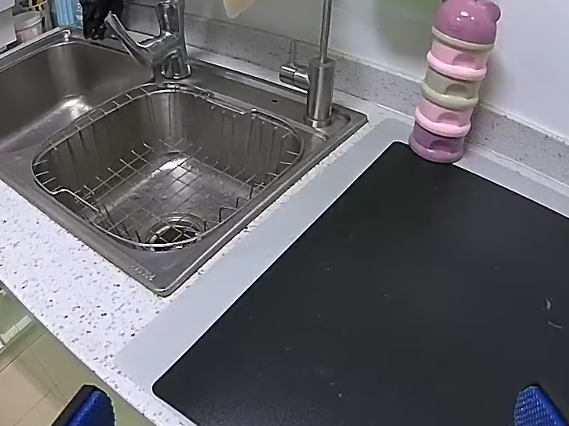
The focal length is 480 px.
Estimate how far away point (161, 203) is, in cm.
73.9
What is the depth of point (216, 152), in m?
0.74
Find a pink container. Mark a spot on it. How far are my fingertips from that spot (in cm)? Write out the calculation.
Where the fingertips would meet: pixel (308, 379), depth ≈ 13.1 cm
Pink container: pixel (435, 147), depth ≈ 59.5 cm
Ahead = object depth - fingertip depth = 59.5 - 13.1 = 46.4 cm
Right of the fingertips ≈ 16.1 cm
Down from the fingertips ≈ -17.1 cm
Total distance = sqrt(ahead^2 + right^2 + down^2) = sqrt(46.4^2 + 16.1^2 + (-17.1)^2) = 52.0 cm
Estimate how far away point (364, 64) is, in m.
0.67
